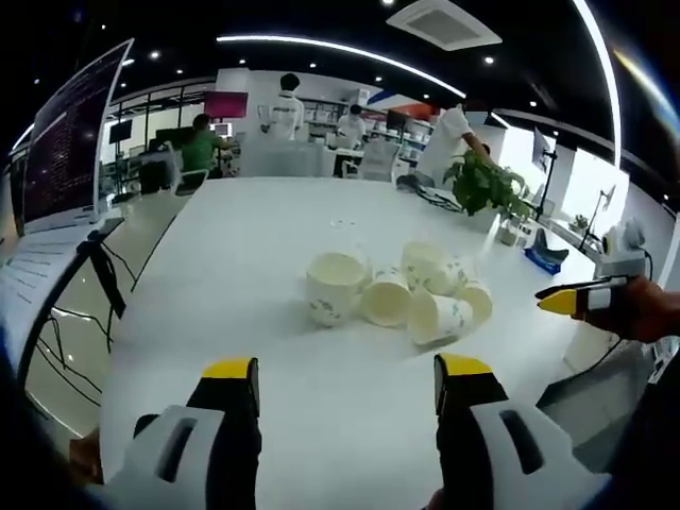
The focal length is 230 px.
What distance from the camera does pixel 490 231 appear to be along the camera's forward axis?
828 millimetres

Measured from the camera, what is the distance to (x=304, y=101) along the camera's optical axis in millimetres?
3891

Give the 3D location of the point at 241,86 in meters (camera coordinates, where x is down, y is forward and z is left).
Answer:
(-3.259, 3.108, 2.022)

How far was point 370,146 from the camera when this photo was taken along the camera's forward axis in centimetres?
226.6

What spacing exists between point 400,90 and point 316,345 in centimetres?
603.2

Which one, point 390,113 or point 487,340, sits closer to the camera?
point 487,340

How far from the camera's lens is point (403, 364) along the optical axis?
0.260 meters

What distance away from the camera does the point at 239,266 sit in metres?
0.390

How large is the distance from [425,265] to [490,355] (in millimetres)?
187

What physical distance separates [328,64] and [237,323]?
5.079 m

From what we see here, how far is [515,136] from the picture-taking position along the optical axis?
390.6 cm

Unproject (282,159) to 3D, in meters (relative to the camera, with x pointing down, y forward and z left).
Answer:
(-0.471, 1.021, 0.318)

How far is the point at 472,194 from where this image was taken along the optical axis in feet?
2.463

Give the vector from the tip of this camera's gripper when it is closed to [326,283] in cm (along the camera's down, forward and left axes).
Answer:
(-1.6, 14.3, 2.0)

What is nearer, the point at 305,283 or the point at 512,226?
the point at 305,283

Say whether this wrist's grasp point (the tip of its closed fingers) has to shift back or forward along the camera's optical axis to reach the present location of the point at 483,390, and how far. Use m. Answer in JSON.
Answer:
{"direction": "back", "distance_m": 0.061}

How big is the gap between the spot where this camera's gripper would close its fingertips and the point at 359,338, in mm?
183

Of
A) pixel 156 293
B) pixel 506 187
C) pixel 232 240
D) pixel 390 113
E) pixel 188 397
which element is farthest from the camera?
pixel 390 113

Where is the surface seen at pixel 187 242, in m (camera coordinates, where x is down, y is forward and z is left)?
(-0.027, 0.428, 0.367)

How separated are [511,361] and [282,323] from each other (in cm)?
36.8

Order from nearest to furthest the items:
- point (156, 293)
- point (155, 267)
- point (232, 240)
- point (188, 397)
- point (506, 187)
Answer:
point (188, 397)
point (156, 293)
point (155, 267)
point (232, 240)
point (506, 187)

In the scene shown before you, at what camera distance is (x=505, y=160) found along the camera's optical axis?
4345 mm

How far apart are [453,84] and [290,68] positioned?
11.473ft

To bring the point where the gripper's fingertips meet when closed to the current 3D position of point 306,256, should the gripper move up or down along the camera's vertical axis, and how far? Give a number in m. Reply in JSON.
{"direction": "up", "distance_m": 0.046}

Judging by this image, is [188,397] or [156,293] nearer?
[188,397]

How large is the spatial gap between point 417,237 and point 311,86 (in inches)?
188.51

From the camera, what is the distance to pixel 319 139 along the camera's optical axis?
439.2 centimetres
